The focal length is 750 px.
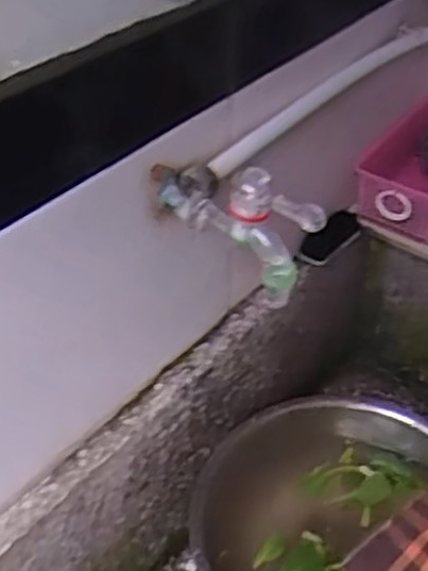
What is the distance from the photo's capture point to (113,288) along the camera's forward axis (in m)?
0.643

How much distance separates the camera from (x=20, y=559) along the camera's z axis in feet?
1.783

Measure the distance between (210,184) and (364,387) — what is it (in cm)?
46.1

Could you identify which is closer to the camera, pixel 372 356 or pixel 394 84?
pixel 394 84

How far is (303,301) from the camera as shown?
0.750m

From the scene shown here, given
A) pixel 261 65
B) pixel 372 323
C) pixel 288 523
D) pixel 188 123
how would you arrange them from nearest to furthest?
1. pixel 188 123
2. pixel 261 65
3. pixel 288 523
4. pixel 372 323

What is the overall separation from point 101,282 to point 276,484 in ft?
0.921

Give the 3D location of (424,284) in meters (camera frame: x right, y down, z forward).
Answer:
(0.231, -0.001, 0.819)

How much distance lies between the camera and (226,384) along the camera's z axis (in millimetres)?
690

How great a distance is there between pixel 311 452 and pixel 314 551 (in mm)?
106

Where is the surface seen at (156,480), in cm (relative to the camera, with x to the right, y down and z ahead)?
(-5.0, 17.1, 65.6)

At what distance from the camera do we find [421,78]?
768 mm

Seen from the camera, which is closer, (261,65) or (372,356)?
(261,65)

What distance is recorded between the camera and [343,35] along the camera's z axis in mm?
647

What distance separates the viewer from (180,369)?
648 mm

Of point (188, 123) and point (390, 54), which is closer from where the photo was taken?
point (188, 123)

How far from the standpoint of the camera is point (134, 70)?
1.759 feet

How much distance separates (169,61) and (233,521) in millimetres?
419

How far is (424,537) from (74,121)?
377mm

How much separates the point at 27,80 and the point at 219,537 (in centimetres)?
46.4

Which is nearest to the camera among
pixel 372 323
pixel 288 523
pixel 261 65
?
pixel 261 65

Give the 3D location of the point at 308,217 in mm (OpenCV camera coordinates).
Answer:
(59, -42, 466)

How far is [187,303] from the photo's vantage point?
2.258ft
